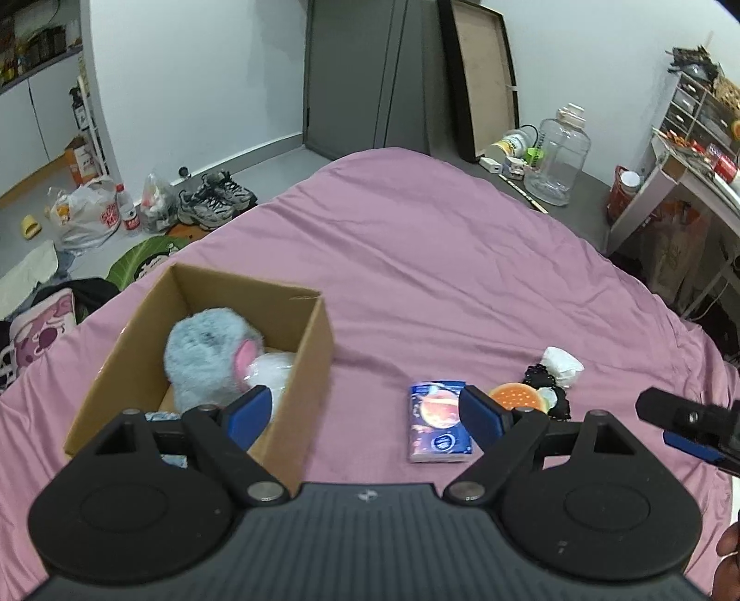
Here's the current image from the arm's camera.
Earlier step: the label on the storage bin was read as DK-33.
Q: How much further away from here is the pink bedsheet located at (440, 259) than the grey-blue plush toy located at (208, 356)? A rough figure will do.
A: roughly 7 inches
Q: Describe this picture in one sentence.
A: A black gripper is held over a bed with a pink-purple sheet, where an open cardboard box holding a fluffy grey-blue item sits near a blue pack and a few small objects, with a cluttered room behind.
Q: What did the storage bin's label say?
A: The storage bin's label said DK-33.
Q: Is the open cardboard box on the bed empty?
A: No, there are fluffy and white items inside it.
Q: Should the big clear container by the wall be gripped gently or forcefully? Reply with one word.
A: Gently
